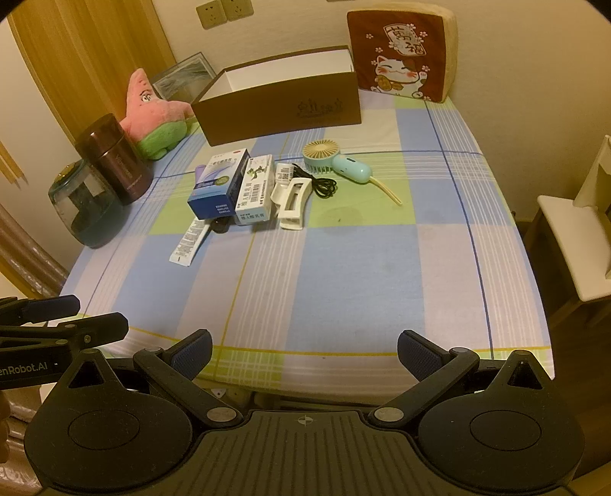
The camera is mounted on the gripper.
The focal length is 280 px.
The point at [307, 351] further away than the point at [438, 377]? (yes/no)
yes
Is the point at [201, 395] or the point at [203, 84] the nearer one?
the point at [201, 395]
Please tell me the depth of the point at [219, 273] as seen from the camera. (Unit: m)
0.380 meters
